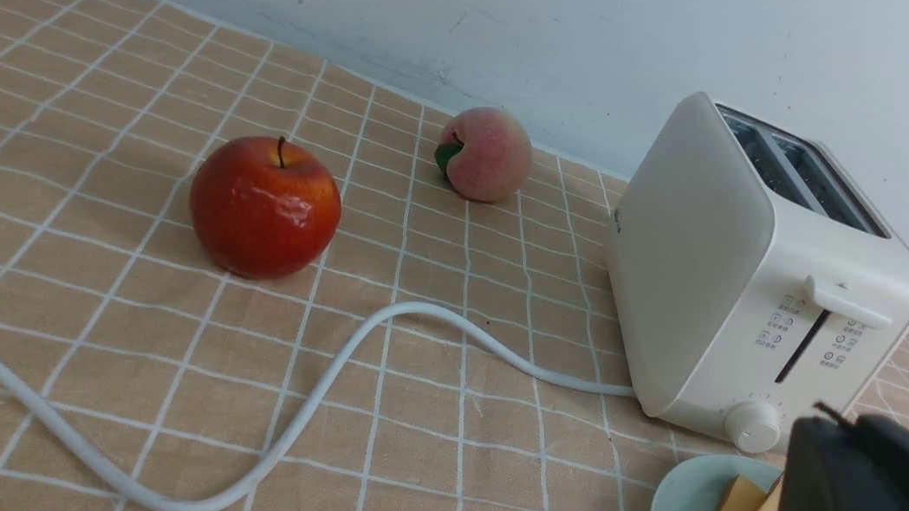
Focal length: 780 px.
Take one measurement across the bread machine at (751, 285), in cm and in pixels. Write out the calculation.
Real size ≈ 21.3 cm
Edge pixels: (669, 422), (831, 154)
Size in the image = √((831 - 669)² + (422 - 154)²) = 313 px
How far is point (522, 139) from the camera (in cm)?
61.7
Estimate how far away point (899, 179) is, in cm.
89.4
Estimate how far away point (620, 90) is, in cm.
79.3
